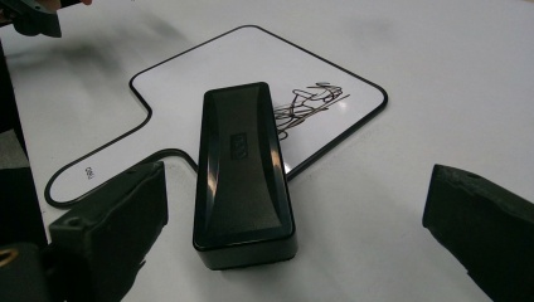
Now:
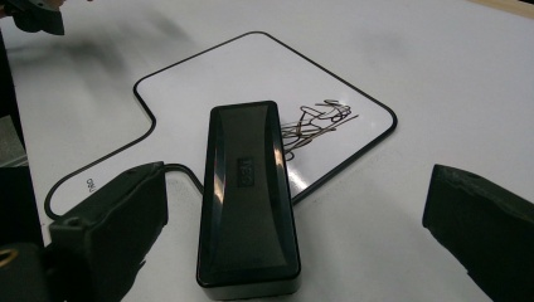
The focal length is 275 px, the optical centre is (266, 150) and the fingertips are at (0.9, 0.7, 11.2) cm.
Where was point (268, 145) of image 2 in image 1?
[261, 121]
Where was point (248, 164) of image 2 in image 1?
[241, 139]
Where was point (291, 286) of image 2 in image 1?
[287, 247]
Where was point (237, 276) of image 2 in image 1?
[232, 238]
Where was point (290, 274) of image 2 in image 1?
[285, 234]
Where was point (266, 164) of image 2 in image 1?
[259, 138]
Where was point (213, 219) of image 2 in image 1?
[208, 191]
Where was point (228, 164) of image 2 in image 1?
[222, 140]
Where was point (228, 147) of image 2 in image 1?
[222, 125]
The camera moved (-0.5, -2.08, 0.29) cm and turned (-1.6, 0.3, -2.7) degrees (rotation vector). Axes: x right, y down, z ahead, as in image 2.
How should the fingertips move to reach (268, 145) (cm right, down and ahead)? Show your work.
In image 1: (261, 121)
Lens distortion: small
Without the rotation = (261, 121) rotated by (1.6, -0.3, 2.7) degrees = (261, 113)
Shift in y = 113 − 145 = -32 px
Pixels from centre = 113 − 150 = -37 px
Depth = (focal length × move down − pixels from centre × move ahead) ÷ shift = (275 × (-2.08) − (-37) × 0.29) ÷ (-32) = (-572 − (-10.73)) ÷ (-32) = -561.27 ÷ (-32) = 17.5 cm
Right of the camera = (x − centre x) × depth ÷ focal length = (268 − 266) × 17.5 ÷ 275 = 0.1 cm
Down from the camera = (y − centre y) × depth ÷ focal length = (145 − 150) × 17.5 ÷ 275 = -0.3 cm
From the fingertips = (right, down, depth) − fingertips = (0.1, -0.3, 17.5) − (0.9, 0.7, 11.2) = (-0.8, -1.0, 6.3) cm
Between the fingers? no
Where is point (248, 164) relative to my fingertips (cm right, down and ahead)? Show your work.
In image 1: (241, 139)
Lens distortion: small
Without the rotation = (241, 139) rotated by (1.6, -0.3, 2.7) degrees = (240, 130)
Shift in y = 130 − 164 = -34 px
Pixels from centre = 130 − 150 = -20 px
Depth = (focal length × move down − pixels from centre × move ahead) ÷ shift = (275 × (-2.08) − (-20) × 0.29) ÷ (-34) = (-572 − (-5.8)) ÷ (-34) = -566.2 ÷ (-34) = 16.7 cm
Right of the camera = (x − centre x) × depth ÷ focal length = (248 − 266) × 16.7 ÷ 275 = -1.1 cm
Down from the camera = (y − centre y) × depth ÷ focal length = (164 − 150) × 16.7 ÷ 275 = 0.9 cm
From the fingertips = (right, down, depth) − fingertips = (-1.1, 0.9, 16.7) − (0.9, 0.7, 11.2) = (-2.0, 0.2, 5.5) cm
Between the fingers? no
